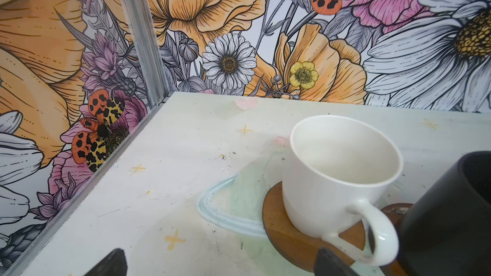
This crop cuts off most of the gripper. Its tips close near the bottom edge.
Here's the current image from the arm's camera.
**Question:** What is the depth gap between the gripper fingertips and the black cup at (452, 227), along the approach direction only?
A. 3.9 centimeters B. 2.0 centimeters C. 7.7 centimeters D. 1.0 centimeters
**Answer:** A. 3.9 centimeters

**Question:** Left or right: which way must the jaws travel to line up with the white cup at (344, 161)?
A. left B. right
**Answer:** B. right

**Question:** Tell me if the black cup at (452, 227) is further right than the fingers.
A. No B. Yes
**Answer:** B. Yes

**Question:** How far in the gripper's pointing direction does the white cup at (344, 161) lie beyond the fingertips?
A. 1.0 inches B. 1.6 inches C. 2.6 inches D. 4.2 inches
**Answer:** D. 4.2 inches

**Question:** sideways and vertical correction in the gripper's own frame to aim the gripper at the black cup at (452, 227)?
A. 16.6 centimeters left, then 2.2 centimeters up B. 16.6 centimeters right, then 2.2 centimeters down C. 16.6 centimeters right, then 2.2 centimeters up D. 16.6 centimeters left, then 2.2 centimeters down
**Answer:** B. 16.6 centimeters right, then 2.2 centimeters down

